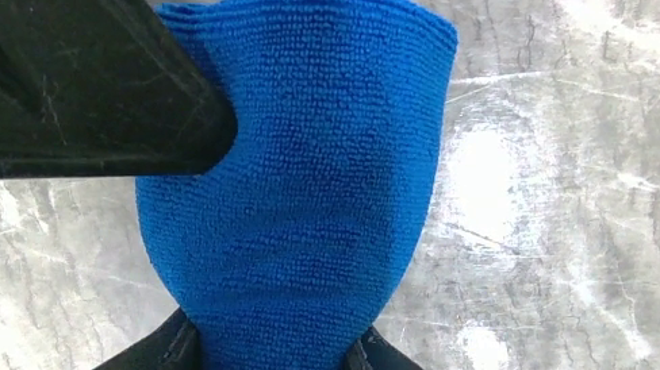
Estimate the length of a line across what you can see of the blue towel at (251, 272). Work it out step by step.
Actual size ≈ 5.2 cm
Endpoints: (150, 259), (393, 292)
Size in the image = √((393 − 150)² + (292 − 259)²) = 245 px
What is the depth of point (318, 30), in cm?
9.0
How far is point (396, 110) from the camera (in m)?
0.098
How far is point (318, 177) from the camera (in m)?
0.097
